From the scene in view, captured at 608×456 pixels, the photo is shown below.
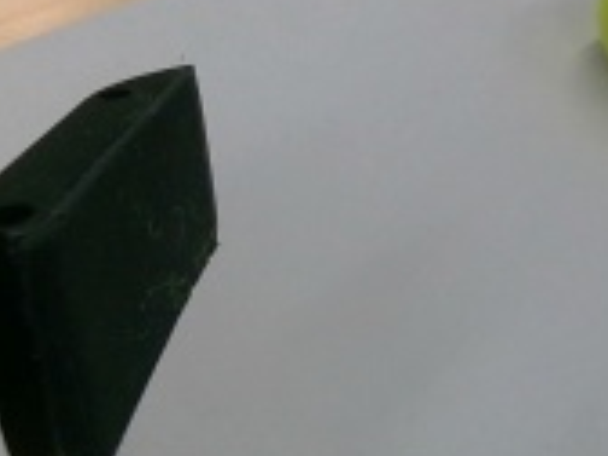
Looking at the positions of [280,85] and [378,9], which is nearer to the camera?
[280,85]

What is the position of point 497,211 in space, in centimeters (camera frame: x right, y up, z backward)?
(7.1, 0.6, -28.3)

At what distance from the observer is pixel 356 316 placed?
0.261 metres

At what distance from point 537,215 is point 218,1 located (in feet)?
0.568

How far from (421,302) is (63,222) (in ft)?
0.651

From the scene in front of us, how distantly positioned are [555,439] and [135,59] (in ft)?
0.726

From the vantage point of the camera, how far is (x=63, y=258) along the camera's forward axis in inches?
2.98

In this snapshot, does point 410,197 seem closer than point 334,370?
No

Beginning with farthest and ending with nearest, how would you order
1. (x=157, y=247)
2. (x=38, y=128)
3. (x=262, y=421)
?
1. (x=38, y=128)
2. (x=262, y=421)
3. (x=157, y=247)

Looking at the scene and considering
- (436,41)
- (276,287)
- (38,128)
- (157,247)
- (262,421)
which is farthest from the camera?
(436,41)

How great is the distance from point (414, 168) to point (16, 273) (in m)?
0.234

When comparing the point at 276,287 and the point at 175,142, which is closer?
the point at 175,142

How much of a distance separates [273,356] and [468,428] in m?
0.065

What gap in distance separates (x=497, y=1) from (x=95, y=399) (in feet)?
1.049

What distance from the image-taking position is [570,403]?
238mm

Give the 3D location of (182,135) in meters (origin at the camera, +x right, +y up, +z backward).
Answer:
(-0.014, 0.011, -0.099)

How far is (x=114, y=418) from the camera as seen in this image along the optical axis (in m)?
0.085

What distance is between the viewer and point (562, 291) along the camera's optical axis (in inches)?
10.32

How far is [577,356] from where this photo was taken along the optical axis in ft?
0.811

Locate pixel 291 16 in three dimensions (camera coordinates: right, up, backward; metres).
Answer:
(-0.005, 0.094, -0.352)

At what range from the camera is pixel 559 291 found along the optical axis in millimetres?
262

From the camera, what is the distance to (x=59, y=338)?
0.077m

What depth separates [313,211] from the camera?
0.287 metres
